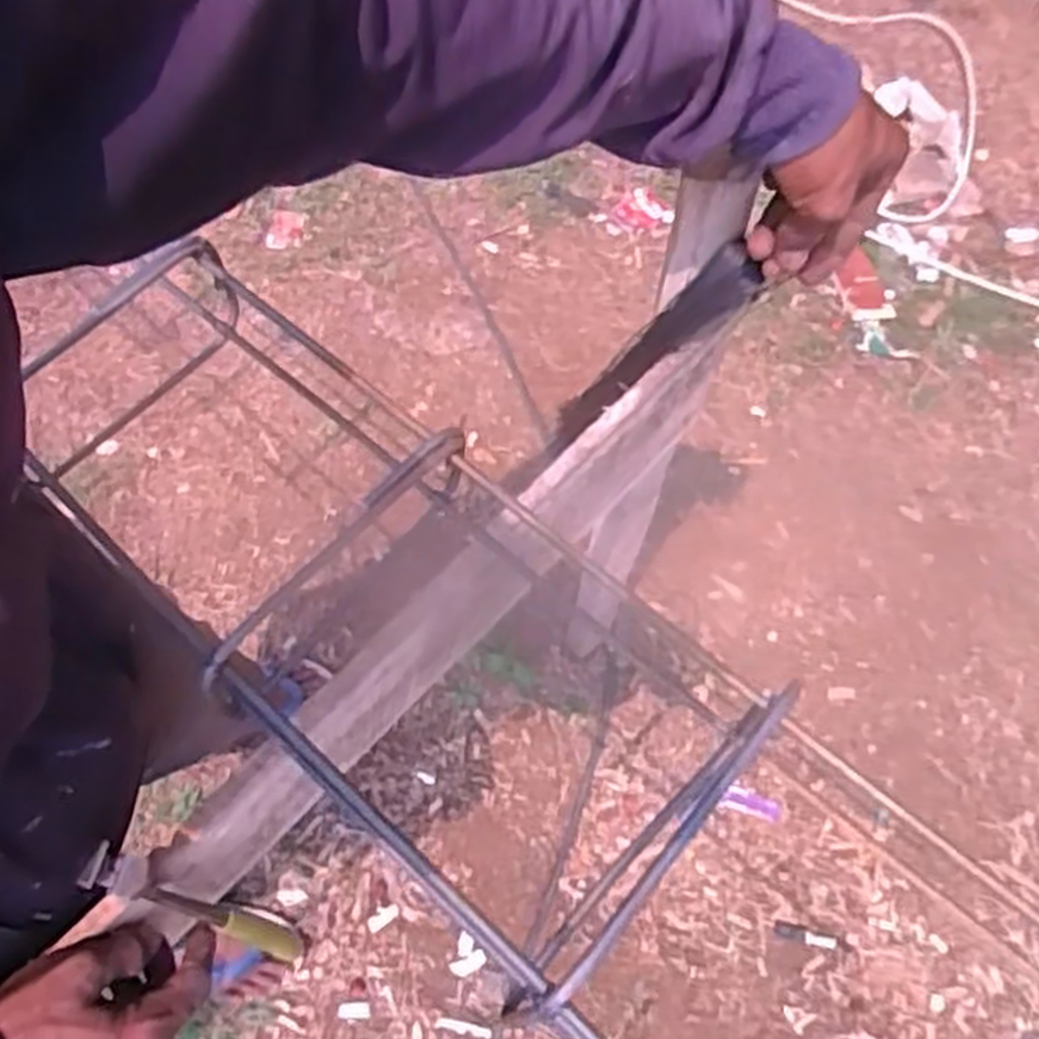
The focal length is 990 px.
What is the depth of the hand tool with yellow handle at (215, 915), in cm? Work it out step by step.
Endpoints: (87, 862), (306, 945)
True size ~ 12.7 cm
Apparent size = sqrt((306 - 87)**2 + (945 - 862)**2) = 234 px
Depth = focal length * true size / apparent size = 990 * 12.7 / 234 = 53.7 cm
